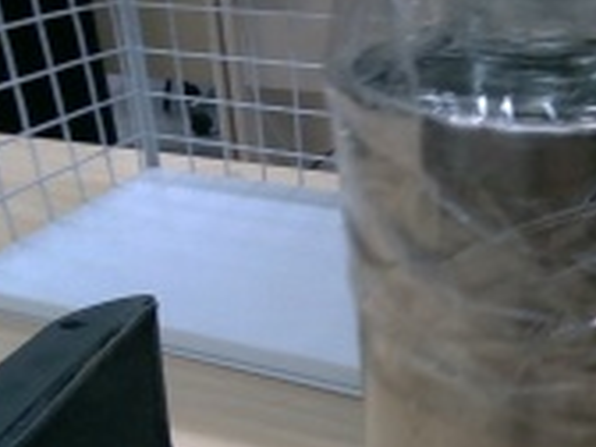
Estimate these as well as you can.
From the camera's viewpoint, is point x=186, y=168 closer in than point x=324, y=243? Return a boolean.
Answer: false
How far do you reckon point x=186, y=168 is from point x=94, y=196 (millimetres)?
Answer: about 62 millimetres
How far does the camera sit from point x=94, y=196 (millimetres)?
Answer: about 494 millimetres
